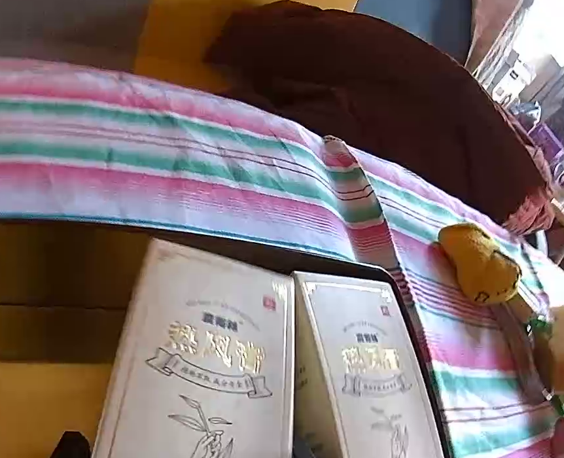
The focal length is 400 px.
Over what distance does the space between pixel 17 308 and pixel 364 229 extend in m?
0.238

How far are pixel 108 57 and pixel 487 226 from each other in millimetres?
675

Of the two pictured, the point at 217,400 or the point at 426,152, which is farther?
the point at 426,152

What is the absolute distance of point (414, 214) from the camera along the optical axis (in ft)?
1.167

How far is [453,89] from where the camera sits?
598 millimetres

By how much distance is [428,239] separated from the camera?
0.343 meters

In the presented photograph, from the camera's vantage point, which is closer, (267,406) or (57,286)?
(267,406)

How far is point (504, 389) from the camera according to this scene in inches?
11.17

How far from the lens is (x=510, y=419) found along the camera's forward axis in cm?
26.5

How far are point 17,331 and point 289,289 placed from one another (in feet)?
0.346

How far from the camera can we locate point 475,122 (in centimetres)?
59.3

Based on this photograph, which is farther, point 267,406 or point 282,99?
point 282,99

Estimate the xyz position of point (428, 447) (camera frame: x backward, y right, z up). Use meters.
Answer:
(-0.126, 0.058, -0.074)

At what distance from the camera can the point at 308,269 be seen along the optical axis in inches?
6.13

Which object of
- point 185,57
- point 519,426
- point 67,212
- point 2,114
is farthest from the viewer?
point 185,57

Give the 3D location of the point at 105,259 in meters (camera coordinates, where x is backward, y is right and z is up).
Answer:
(-0.131, -0.061, -0.009)

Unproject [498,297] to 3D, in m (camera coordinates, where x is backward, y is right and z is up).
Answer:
(-0.306, 0.187, -0.044)

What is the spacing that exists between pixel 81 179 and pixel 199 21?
2.097ft

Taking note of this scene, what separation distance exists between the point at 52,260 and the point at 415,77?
0.641 m

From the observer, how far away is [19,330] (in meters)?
0.129

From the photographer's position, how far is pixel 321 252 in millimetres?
247

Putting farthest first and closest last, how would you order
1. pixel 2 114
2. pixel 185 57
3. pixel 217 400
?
pixel 185 57, pixel 2 114, pixel 217 400

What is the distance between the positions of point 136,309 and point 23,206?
0.372 feet
